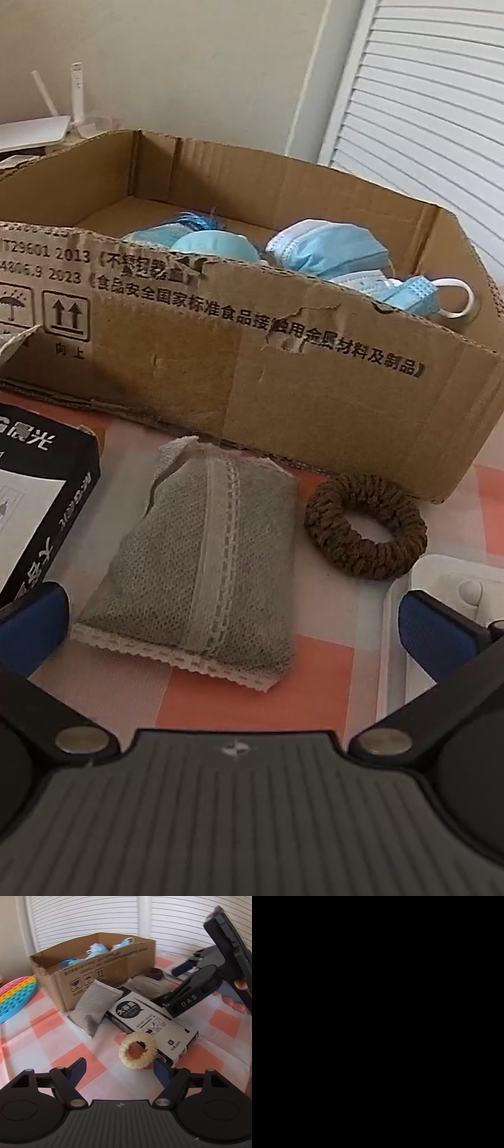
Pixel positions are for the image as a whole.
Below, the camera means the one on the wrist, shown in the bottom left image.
1. Distance of the checked cloth at (44,1043) from the lens?
194 mm.
2. Judge whether the cream scrunchie at (138,1052) lies more than 370 mm away from the camera. Answer yes or no.
No.
3. If you stretched a string from the brown scrunchie at (154,973) straight to the rainbow pop-it disc at (8,1000), how long would it be?
366 mm.
4. Distance between the cardboard box at (114,966) and the checked cloth at (44,1043) please
183 mm.
5. Report the point-to-point distance between pixel (225,1075) and the black-and-white pen box at (153,1024).
123 mm.
